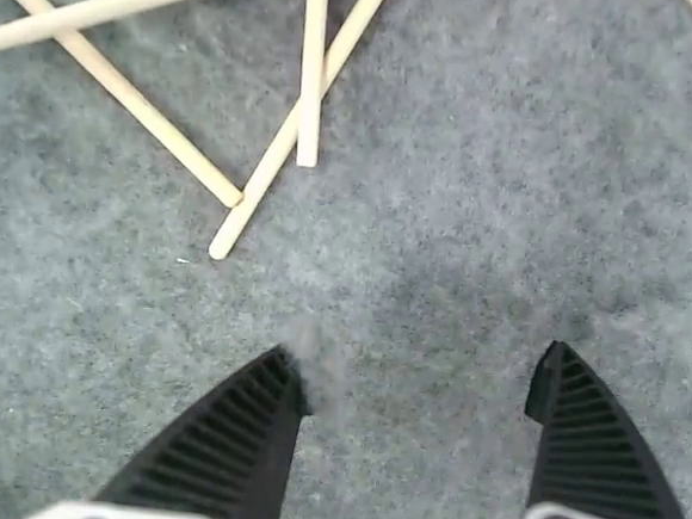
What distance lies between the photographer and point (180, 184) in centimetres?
15.7

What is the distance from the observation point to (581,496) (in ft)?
0.265

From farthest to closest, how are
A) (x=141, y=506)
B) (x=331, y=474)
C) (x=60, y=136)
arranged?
(x=331, y=474) → (x=60, y=136) → (x=141, y=506)

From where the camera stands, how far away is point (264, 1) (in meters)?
0.153

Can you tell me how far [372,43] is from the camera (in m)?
0.159

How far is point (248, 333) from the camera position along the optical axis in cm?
16.6

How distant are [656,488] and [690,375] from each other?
132 millimetres

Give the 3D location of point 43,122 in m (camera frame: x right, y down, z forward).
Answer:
(-0.082, -0.037, 0.150)

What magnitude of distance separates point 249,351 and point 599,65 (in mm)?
143

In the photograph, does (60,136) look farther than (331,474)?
No

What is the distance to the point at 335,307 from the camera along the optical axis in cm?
16.9

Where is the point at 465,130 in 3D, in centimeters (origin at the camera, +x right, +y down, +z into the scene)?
(3.7, -4.0, 16.7)

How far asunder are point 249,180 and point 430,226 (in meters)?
0.057

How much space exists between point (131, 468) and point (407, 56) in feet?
0.429

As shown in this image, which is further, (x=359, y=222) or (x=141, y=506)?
(x=359, y=222)

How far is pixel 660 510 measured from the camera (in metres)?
0.076

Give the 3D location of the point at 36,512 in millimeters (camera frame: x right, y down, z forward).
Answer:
(-93, 76, 164)

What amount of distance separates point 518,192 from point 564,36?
0.050m

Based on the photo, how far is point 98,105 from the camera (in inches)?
5.97

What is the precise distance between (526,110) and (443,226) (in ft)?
0.147

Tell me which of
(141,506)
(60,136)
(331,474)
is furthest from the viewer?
(331,474)

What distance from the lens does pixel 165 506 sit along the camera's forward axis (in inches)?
3.18
